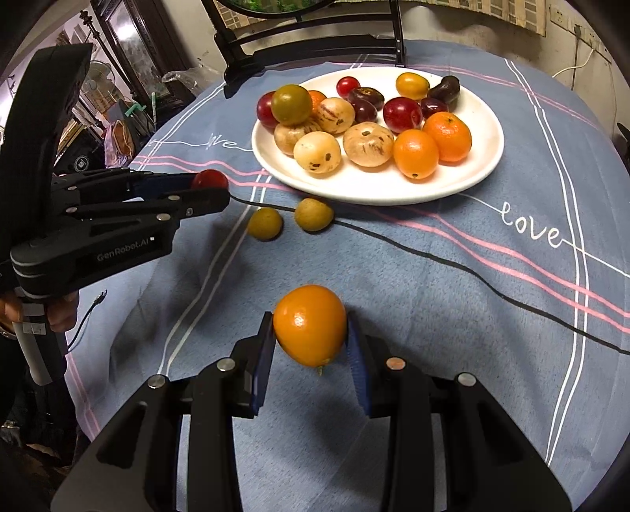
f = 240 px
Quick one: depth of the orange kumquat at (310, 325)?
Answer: 10.2 cm, roughly.
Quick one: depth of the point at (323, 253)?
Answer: 17.8 cm, roughly.
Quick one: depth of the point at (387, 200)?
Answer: 14.3 cm, roughly.
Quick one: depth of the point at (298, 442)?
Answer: 11.9 cm, roughly.
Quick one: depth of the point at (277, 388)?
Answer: 14.1 cm, roughly.
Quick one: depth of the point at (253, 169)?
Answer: 24.1 cm, roughly.
